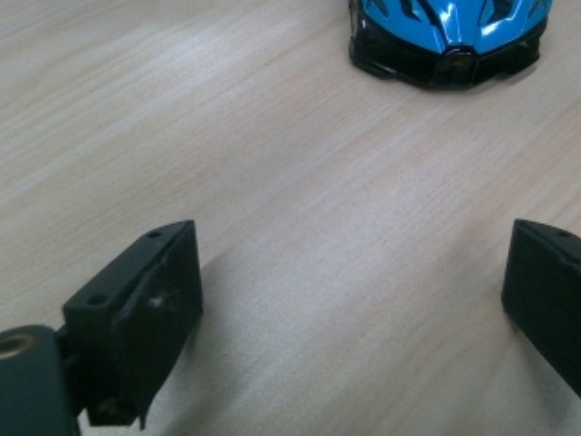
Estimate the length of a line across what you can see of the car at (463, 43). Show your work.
Real span: about 6.3 cm
Opposite edges: (349, 43), (538, 43)
Span in pixels = 538 - 349 = 189 px
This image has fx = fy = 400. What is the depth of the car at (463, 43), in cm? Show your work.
Depth = focal length * real span / span in pixels = 400 * 6.3 / 189 = 13.3 cm
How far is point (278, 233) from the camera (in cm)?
11.1
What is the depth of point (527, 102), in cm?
13.5
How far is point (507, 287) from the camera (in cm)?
9.6
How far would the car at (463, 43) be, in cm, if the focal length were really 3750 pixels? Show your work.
Depth = focal length * real span / span in pixels = 3750 * 6.3 / 189 = 125.0 cm
